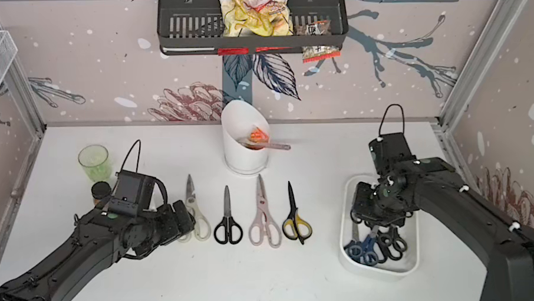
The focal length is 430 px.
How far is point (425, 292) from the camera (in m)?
0.925
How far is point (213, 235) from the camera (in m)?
0.998
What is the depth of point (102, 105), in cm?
123.8
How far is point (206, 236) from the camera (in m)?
0.998
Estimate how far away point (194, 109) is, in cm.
125.2
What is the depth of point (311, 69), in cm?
117.7
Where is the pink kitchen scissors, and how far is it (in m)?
(265, 231), 1.003 m
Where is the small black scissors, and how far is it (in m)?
(229, 231), 1.000 m
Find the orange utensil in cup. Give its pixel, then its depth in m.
(258, 140), 1.086 m
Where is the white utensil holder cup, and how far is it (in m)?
(246, 134), 1.126 m
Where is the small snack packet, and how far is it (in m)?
(312, 54), 0.910 m
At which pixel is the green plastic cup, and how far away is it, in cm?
(97, 156), 110.0 cm
